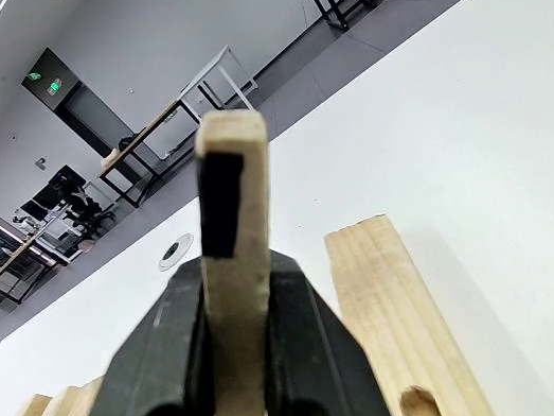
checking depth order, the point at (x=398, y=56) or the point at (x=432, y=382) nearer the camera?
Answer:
The point at (x=432, y=382)
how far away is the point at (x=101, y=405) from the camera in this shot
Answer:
0.048 meters
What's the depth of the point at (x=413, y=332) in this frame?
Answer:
0.127 meters
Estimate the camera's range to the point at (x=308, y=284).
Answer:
0.070 meters
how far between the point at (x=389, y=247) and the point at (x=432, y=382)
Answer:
0.067 meters
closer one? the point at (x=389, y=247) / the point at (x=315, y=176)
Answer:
The point at (x=389, y=247)
